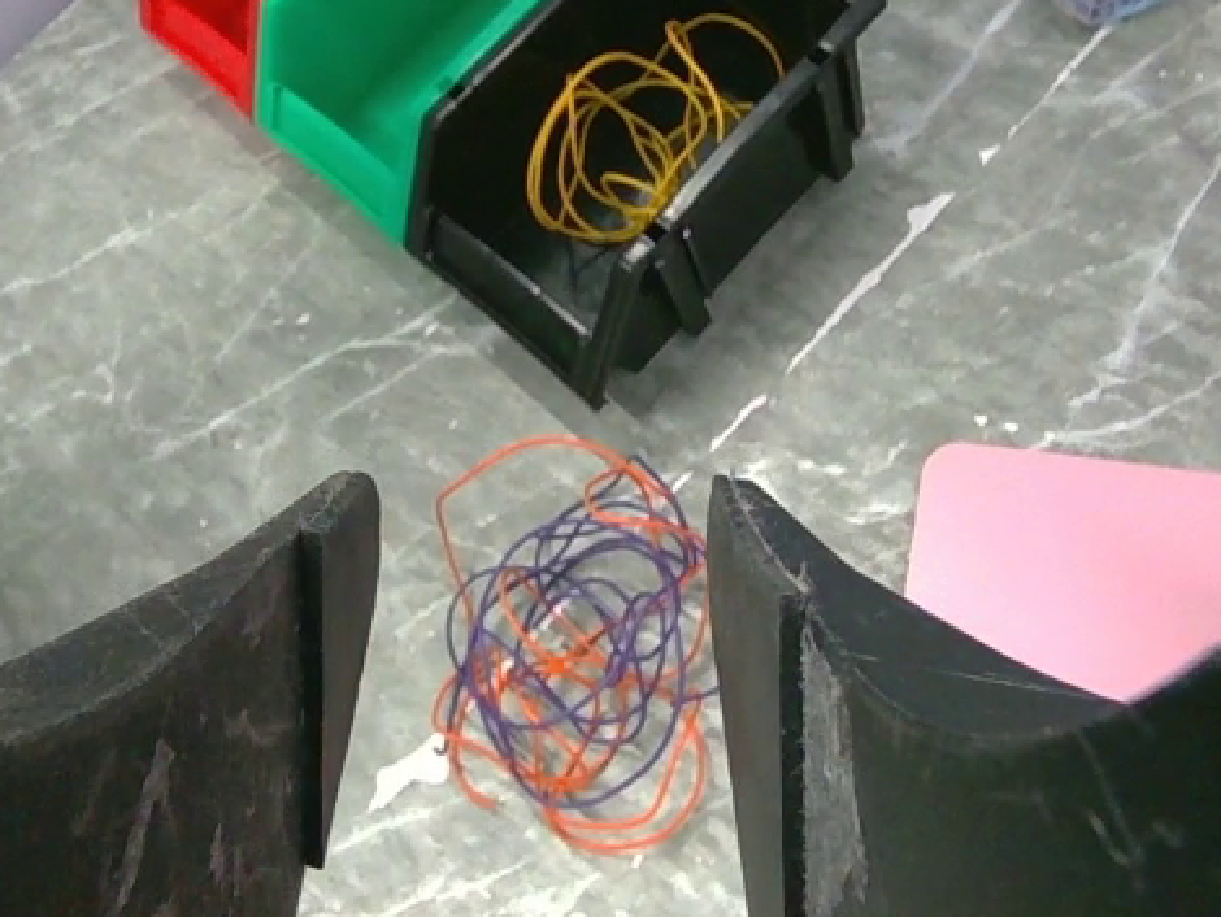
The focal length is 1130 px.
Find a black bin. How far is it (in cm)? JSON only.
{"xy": [598, 9], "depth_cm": 46.9}
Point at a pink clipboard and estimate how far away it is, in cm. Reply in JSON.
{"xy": [1102, 562], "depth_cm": 37.9}
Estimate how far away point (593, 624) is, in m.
0.423
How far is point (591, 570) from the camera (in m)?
0.433
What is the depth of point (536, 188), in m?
0.456
